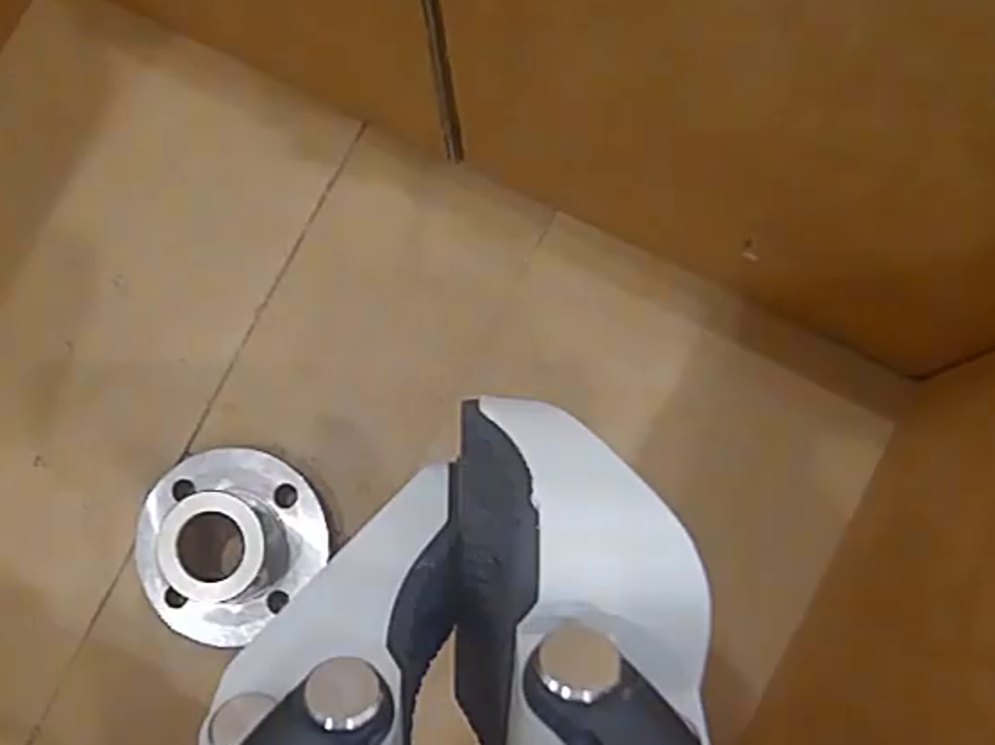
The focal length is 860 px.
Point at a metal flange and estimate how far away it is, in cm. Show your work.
Pixel: (232, 542)
Edges: (152, 610), (298, 468)
Size in the image = √((298 − 152)² + (610 − 468)²) = 204 px
True size ≈ 5.5 cm
Distance = focal length × true size / size in the image = 860 × 5.5 / 204 = 23.2 cm
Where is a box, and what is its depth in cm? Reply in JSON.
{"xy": [717, 95], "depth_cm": 15.3}
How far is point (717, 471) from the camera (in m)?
0.231
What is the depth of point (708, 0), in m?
0.131
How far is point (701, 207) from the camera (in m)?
0.198
